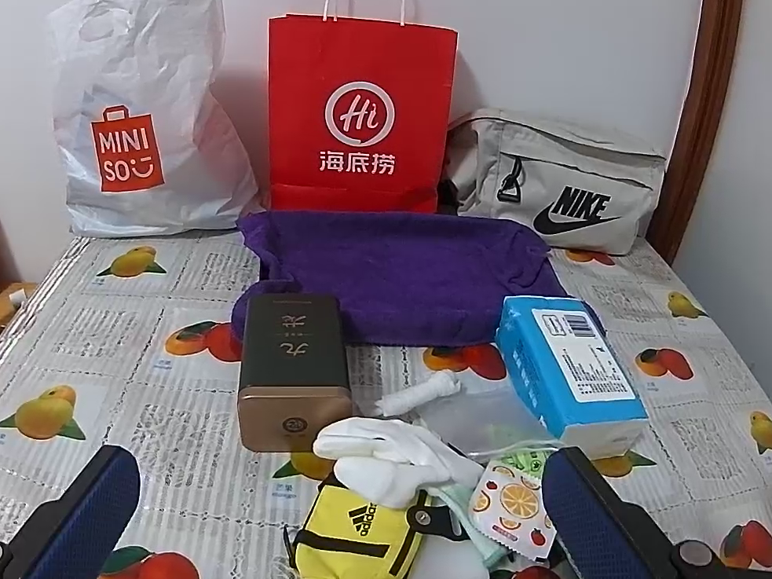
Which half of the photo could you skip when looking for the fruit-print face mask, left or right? Left.
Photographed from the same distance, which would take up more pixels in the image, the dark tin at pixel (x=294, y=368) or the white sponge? The dark tin.
